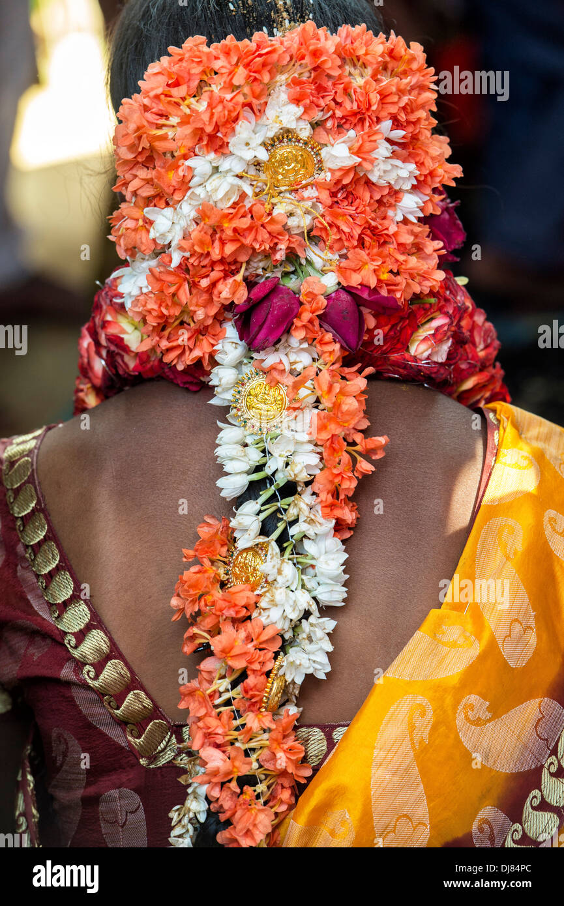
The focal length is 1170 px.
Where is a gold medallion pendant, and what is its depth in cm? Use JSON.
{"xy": [257, 402], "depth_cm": 71.2}
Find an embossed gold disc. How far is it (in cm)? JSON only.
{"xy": [292, 160], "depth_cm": 71.8}
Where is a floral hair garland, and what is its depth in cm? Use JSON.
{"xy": [285, 345], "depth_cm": 72.0}
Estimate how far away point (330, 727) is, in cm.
69.8
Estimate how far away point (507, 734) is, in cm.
67.8
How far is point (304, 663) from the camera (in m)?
0.689
